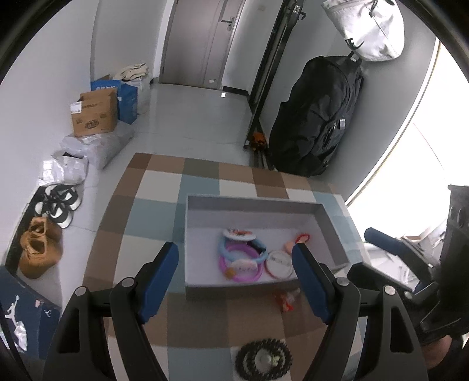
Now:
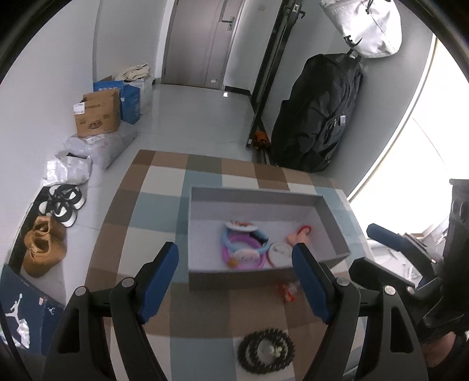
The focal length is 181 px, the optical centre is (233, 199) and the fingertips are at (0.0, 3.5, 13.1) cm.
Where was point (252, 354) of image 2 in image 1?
[249, 364]
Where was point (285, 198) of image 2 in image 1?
[283, 207]
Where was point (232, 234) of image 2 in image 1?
[229, 243]
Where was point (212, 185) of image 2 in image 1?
[209, 193]
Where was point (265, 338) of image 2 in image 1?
[262, 348]
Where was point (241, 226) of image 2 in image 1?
[239, 235]
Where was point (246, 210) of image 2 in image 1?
[243, 218]
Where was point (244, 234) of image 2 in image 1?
[242, 243]
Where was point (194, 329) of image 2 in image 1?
[192, 339]
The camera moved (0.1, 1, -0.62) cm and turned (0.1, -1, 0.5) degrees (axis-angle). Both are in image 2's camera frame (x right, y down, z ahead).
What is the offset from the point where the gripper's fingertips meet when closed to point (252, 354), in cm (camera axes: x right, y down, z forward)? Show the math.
Match in image 1: (249, 364)
Lens distortion: too large to triangulate
Depth by eye ≈ 12.3 cm
Right of the camera ≈ 1.7 cm
Down from the camera ≈ 14.6 cm
Offset = (right, down, depth) − fingertips = (1.7, 14.6, 12.3) − (0.0, 3.5, 13.1) = (1.7, 11.1, -0.8) cm
Between the fingers? no
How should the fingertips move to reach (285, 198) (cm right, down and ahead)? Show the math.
Match in image 1: (283, 207)
Lens distortion: small
Corrected for the turn = (283, 207) rotated by (-0.1, 1, -0.5) degrees = (286, 207)
Shift in y = 207 − 198 = 9 px, too small to triangulate
Depth by eye ≈ 22.8 cm
Right of the camera = (x − centre x) × depth ÷ focal length = (285 − 233) × 22.8 ÷ 181 = 6.6 cm
Down from the camera = (y − centre y) × depth ÷ focal length = (198 − 199) × 22.8 ÷ 181 = -0.1 cm
Offset = (right, down, depth) − fingertips = (6.6, -0.1, 22.8) − (0.0, 3.5, 13.1) = (6.6, -3.6, 9.7) cm
Between the fingers? no
